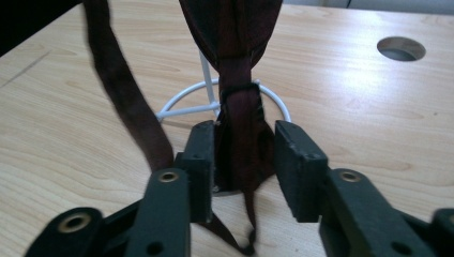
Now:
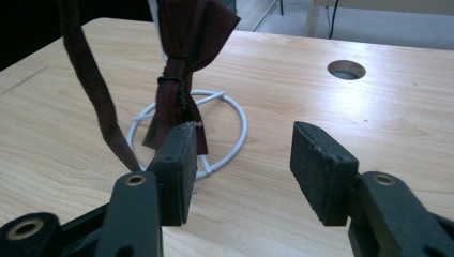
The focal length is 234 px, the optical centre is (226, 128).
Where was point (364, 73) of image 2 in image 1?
[424, 52]
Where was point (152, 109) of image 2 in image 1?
[175, 103]
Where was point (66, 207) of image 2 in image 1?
hidden
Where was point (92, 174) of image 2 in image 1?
[115, 184]
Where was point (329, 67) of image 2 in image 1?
[378, 46]
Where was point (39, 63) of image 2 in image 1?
[39, 48]
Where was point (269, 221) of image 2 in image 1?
hidden
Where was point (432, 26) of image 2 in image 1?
out of view
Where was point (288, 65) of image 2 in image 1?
[329, 45]
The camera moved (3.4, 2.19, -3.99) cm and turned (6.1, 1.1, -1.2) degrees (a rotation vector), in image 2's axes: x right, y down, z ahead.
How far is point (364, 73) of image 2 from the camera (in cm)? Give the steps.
In image 1: (424, 52)
Lens distortion: small
Without the rotation = (424, 52) rotated by (-6.1, -1.1, 1.2) degrees = (412, 84)
Shift in x = 412 - 364 = 48 px
Pixels from centre = 412 - 226 = 186 px
Depth = (focal length * move right - pixels from centre * move ahead) / shift = (234 * 3.4 - 186 * (-3.99)) / 48 = (795.6 - (-742.14)) / 48 = 1537.74 / 48 = 32.0 cm
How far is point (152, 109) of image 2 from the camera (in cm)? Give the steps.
In image 1: (175, 103)
Lens distortion: small
Without the rotation = (175, 103) rotated by (-6.1, -1.1, 1.2) degrees = (171, 127)
Shift in x = 171 - 152 = 19 px
Pixels from centre = 171 - 226 = -55 px
Depth = (focal length * move right - pixels from centre * move ahead) / shift = (234 * 3.4 - (-55) * (-3.99)) / 19 = (795.6 - 219.45) / 19 = 576.15 / 19 = 30.3 cm
